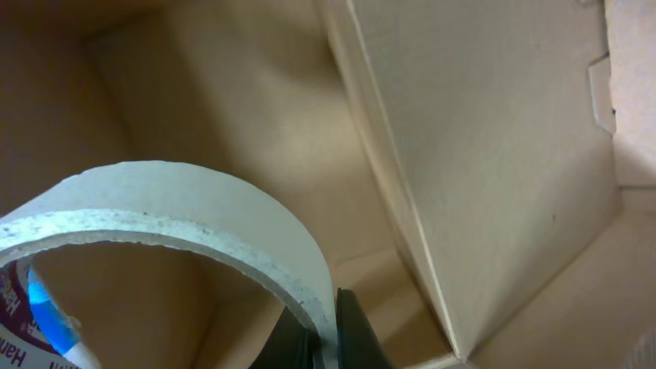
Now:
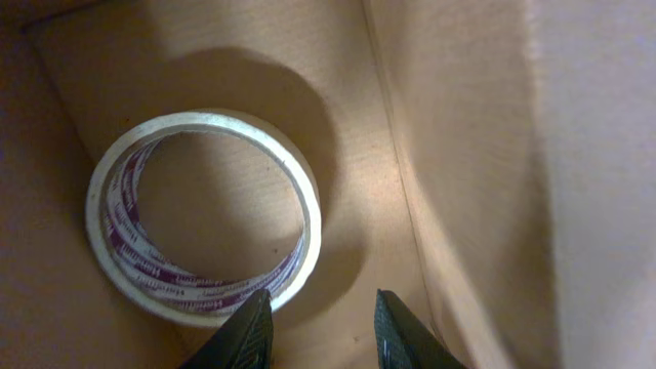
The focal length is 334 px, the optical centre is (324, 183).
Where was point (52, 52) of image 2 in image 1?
[100, 56]
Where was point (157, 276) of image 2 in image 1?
moved
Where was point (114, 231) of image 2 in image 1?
moved
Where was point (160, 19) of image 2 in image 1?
[171, 26]
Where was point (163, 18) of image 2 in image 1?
[173, 25]
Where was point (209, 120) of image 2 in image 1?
moved
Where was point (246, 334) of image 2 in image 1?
on the gripper
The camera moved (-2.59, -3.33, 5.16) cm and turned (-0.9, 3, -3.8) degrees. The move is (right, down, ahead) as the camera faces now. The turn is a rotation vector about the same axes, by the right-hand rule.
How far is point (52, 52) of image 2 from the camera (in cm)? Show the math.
Same point in image 1: (100, 56)
Lens distortion: small
Corrected for the turn = (100, 56) rotated by (0.9, -3, 3.8) degrees = (82, 29)
Shift in x = 82 - 52 = 30 px
Pixels from centre = 82 - 324 = -242 px
Depth = (focal length · move right - pixels from centre · move ahead) / shift = (334 · (-2.59) - (-242) · 5.16) / 30 = (-865.06 - (-1248.72)) / 30 = 383.66 / 30 = 12.8 cm
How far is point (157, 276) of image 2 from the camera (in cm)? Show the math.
Same point in image 1: it moved, so can't triangulate
Depth ≈ 14.9 cm
